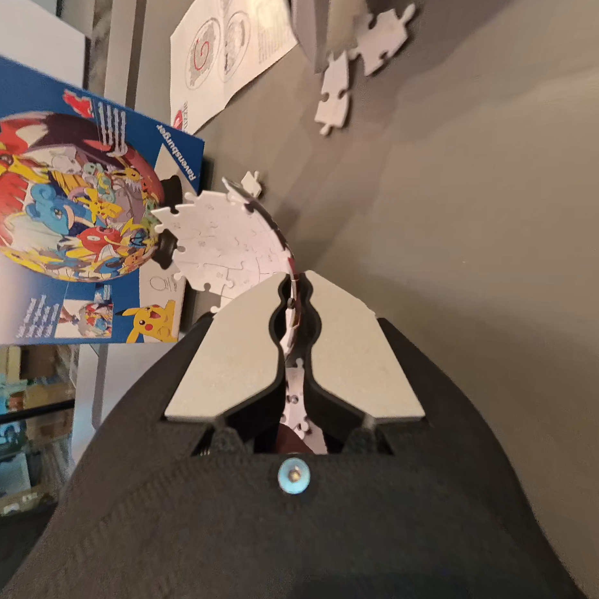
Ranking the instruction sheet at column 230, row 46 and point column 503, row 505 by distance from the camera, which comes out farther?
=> instruction sheet at column 230, row 46
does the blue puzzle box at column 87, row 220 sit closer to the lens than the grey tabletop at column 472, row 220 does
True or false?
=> False
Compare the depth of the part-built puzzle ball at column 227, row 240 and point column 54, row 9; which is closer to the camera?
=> part-built puzzle ball at column 227, row 240
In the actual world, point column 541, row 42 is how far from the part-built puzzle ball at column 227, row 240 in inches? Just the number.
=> 6.9
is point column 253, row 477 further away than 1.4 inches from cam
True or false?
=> True
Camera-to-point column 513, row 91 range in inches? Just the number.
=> 4.2
